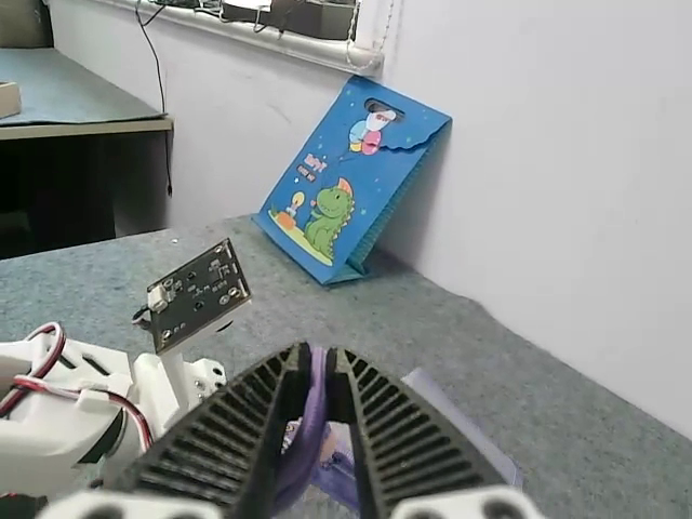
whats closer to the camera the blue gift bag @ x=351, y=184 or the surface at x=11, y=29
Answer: Closer: the blue gift bag @ x=351, y=184
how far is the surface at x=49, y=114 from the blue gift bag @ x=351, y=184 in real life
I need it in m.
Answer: roughly 0.967 m
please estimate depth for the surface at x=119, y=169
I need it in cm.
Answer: The surface at x=119, y=169 sits about 147.4 cm away.
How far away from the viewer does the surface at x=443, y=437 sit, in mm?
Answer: Roughly 91 mm from the viewpoint.
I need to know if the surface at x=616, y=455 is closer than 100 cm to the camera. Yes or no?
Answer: Yes.
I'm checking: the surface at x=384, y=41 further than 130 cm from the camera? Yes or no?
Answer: No.
